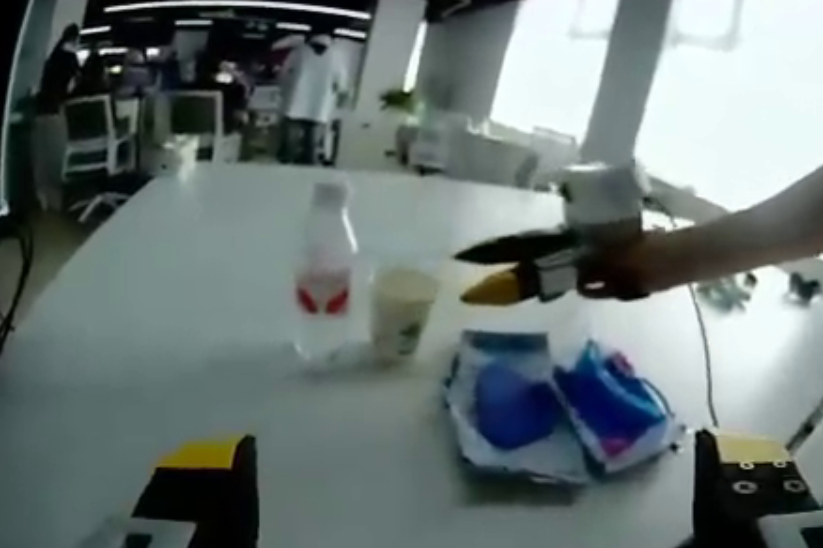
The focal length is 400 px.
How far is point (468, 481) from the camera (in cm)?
28.1
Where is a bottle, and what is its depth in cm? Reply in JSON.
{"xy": [331, 246], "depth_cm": 31.8}
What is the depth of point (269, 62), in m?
2.796
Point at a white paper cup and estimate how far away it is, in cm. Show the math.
Pixel: (406, 293)
Endpoints: (381, 359), (411, 268)
Span in the image = √((411 − 381)² + (359 − 268)²) = 96 px
Actual span ≈ 9.8 cm
Distance from the camera = focal length × actual span / span in the image = 400 × 9.8 / 96 = 40.8 cm
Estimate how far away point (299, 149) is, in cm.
267.2
